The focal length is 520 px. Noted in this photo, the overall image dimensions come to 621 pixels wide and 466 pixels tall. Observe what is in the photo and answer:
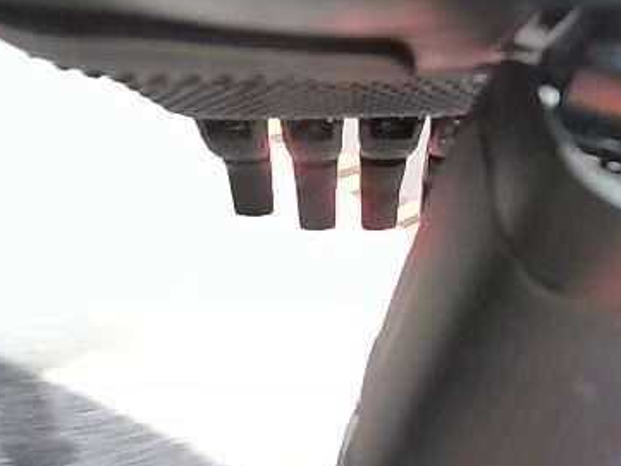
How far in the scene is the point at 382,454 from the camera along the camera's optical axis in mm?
75

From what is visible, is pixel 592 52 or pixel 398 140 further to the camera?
pixel 398 140

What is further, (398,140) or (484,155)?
(398,140)

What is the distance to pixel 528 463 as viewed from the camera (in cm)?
6.3

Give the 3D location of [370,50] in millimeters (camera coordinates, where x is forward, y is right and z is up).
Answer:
(56, 7, 19)

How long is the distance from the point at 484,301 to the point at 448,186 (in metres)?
0.01

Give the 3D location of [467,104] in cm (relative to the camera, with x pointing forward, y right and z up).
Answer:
(7.5, 2.3, 1.9)

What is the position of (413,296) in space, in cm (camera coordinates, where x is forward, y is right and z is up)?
(6.8, 1.4, -0.8)

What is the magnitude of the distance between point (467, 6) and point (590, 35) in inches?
0.50

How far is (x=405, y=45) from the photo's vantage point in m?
0.06

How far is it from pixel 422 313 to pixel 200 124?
0.270ft

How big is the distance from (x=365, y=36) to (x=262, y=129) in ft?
0.27

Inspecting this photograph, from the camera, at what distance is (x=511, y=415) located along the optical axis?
0.06 metres

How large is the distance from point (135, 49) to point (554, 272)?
0.171 feet

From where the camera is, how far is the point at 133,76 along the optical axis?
0.07 metres

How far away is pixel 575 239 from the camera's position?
0.05m

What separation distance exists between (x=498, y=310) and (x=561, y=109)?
0.02 m

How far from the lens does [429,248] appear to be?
0.214ft

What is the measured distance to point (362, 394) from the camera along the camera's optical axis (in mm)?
87

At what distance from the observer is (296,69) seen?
0.07m
